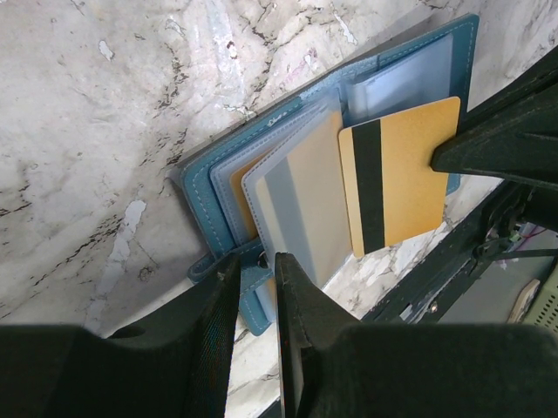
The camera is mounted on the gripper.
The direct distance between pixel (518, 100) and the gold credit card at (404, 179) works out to 5.7 centimetres.
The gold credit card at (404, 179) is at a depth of 18.4 centimetres.
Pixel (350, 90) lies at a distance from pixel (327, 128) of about 1.9 centimetres.
